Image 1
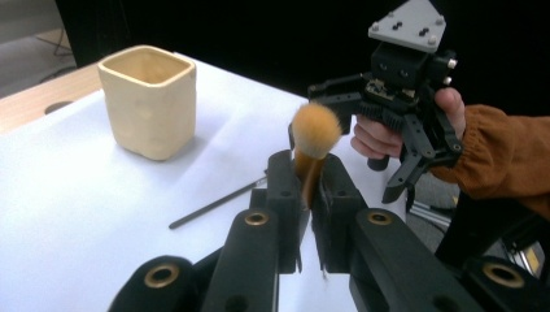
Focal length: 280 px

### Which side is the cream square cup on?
Left

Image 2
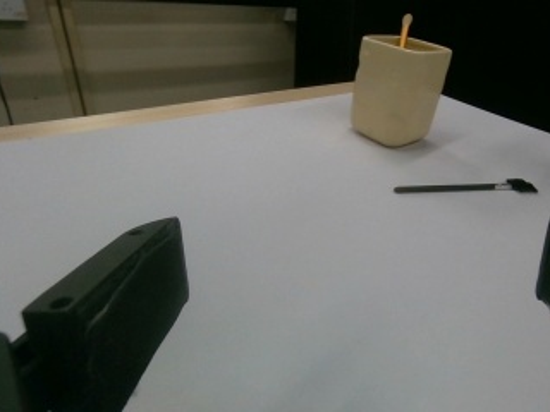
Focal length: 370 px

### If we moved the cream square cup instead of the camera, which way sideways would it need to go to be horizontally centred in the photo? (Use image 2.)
Left

